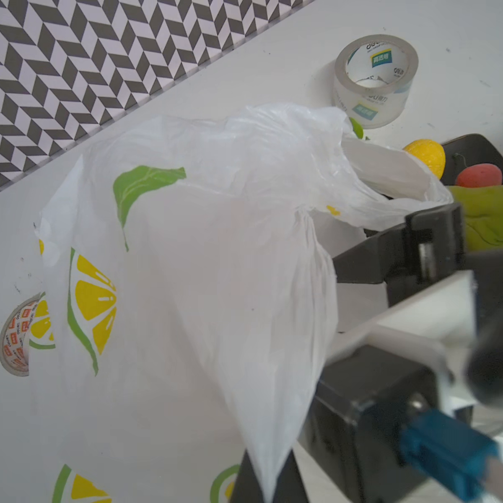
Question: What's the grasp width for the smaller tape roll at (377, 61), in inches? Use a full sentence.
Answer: The smaller tape roll at (377, 61) measures 4.0 inches across.

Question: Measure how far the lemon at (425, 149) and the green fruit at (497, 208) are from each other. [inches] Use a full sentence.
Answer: The distance from the lemon at (425, 149) to the green fruit at (497, 208) is 3.5 inches.

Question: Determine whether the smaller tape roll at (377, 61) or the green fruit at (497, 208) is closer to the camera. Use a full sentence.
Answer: Between the smaller tape roll at (377, 61) and the green fruit at (497, 208), the lens is nearest to the green fruit.

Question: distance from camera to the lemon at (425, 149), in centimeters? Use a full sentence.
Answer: The distance from the camera to the lemon at (425, 149) is 30.6 centimeters.

